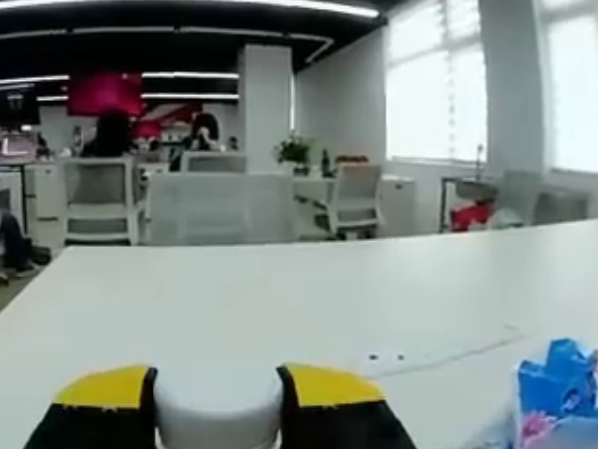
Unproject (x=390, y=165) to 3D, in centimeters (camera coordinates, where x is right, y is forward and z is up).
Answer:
(98.8, 417.8, 60.2)

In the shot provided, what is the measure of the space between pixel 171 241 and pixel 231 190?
24.9 cm

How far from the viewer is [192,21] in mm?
4080

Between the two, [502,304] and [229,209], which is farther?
[229,209]

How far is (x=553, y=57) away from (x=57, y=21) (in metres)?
4.758

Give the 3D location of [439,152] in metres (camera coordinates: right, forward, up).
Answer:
(1.340, 3.566, 0.635)

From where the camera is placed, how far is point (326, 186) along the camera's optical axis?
125.04 inches

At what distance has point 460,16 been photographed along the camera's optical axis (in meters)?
3.109

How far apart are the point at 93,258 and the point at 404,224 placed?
9.645ft

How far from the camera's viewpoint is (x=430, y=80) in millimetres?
3618

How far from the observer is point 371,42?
4.452m

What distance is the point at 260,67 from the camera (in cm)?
471.2

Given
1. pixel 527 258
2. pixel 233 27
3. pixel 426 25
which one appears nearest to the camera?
pixel 527 258

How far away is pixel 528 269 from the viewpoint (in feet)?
2.479

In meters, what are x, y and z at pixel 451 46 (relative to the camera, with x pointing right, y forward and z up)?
(1.483, 3.289, 1.585)

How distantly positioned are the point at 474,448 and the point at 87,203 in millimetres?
2416

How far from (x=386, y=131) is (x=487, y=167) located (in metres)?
1.598

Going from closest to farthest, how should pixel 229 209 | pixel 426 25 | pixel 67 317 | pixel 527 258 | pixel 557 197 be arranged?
pixel 67 317 → pixel 527 258 → pixel 229 209 → pixel 557 197 → pixel 426 25

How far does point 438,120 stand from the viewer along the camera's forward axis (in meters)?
3.560

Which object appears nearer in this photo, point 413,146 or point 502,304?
point 502,304

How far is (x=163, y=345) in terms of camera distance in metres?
0.453

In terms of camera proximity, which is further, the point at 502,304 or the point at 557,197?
the point at 557,197

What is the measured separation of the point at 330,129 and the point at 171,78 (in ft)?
7.320
